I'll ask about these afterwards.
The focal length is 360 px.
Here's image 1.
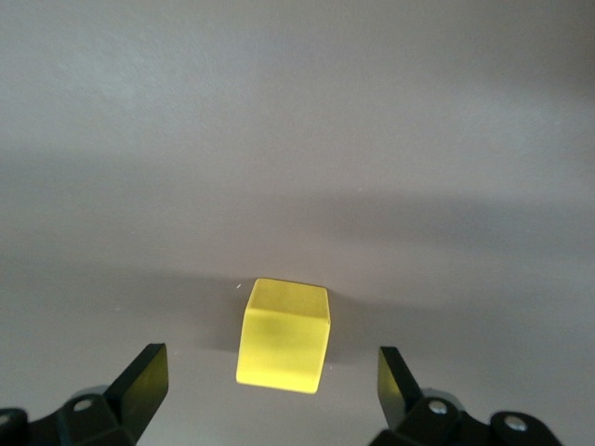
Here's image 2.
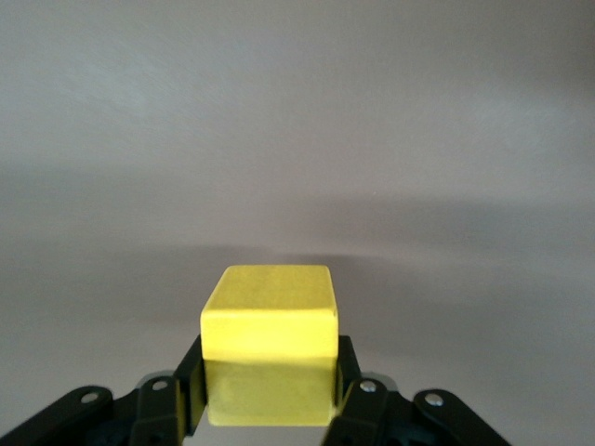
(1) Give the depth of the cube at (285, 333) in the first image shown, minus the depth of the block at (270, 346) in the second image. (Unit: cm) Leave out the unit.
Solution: 7.5
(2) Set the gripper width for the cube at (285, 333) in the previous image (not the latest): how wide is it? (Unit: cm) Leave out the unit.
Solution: 5.1
